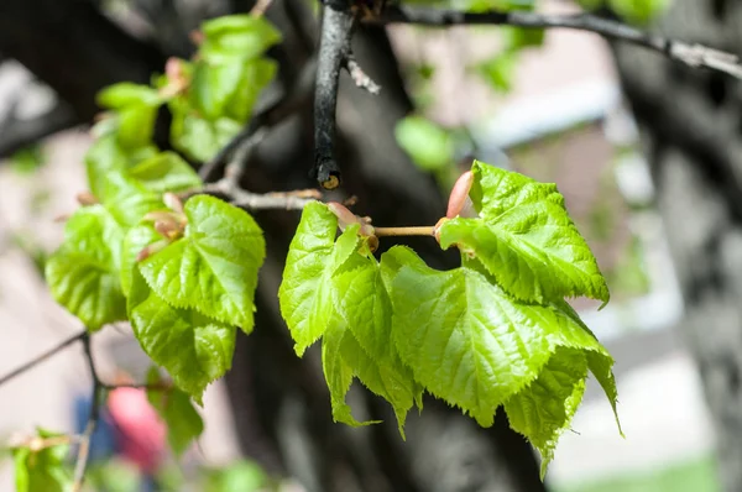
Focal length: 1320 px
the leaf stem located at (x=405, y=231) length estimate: 2 centimetres
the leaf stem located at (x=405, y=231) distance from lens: 41 centimetres
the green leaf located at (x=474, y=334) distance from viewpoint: 40 centimetres
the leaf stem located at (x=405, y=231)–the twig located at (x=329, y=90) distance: 6 centimetres
